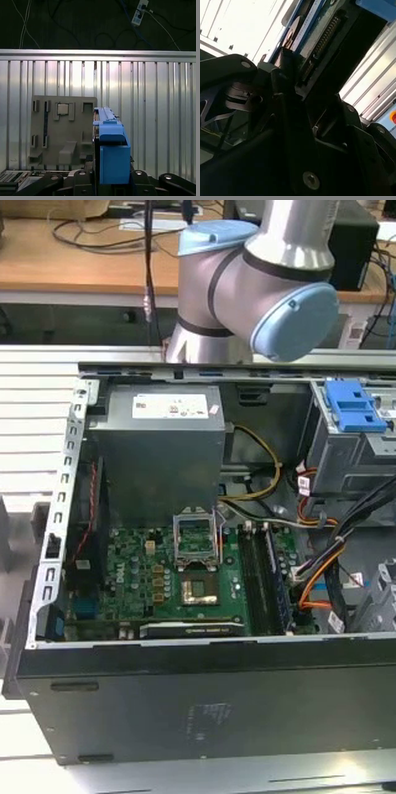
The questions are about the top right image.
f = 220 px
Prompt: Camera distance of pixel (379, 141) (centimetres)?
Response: That's 11.5 cm.

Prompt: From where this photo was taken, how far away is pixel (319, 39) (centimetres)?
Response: The camera is 11.4 cm from pixel (319, 39).

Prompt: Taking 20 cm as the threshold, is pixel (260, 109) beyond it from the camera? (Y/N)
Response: N

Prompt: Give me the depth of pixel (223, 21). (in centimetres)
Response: It's about 49.7 cm away.

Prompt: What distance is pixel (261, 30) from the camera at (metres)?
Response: I'd estimate 0.508 m.

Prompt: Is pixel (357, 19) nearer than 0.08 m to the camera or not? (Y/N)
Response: N

